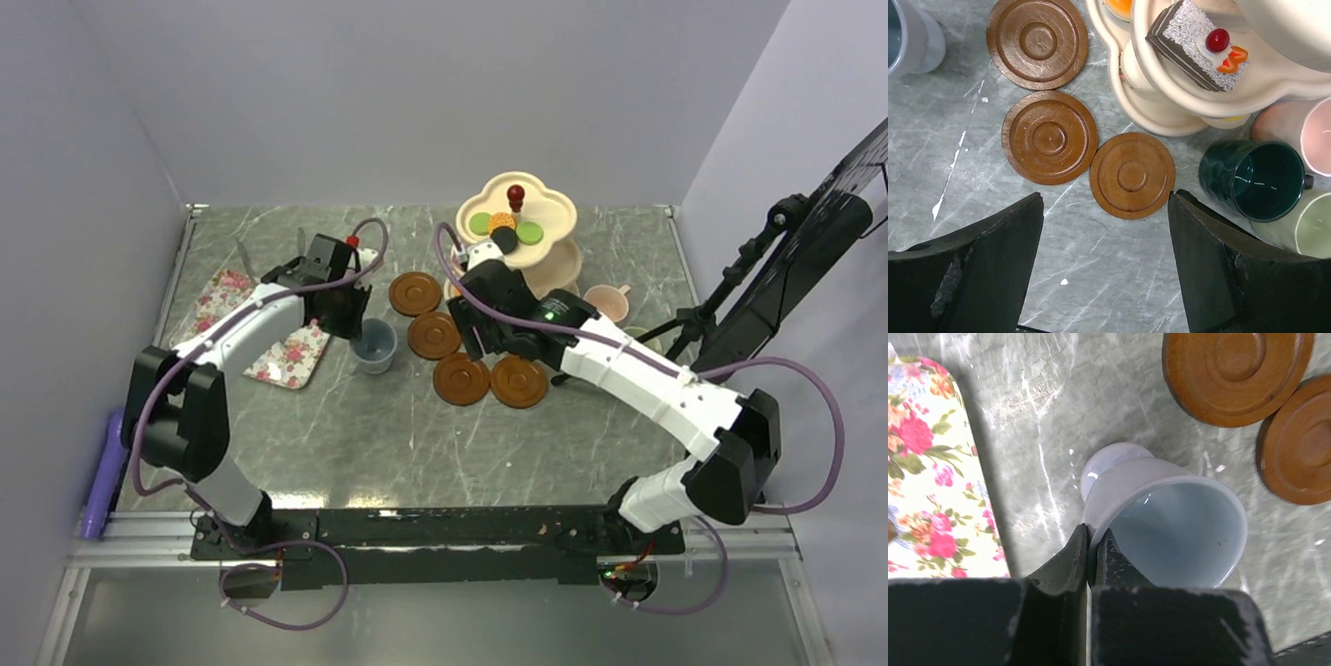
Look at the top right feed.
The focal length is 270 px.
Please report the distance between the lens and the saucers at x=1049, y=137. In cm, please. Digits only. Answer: 31.9
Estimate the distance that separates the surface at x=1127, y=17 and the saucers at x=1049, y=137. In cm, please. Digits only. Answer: 15.7
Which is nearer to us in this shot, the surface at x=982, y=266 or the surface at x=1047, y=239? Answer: surface at x=982, y=266
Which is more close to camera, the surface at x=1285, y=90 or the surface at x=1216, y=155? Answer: surface at x=1285, y=90
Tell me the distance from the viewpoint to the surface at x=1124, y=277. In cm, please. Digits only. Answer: 36.5
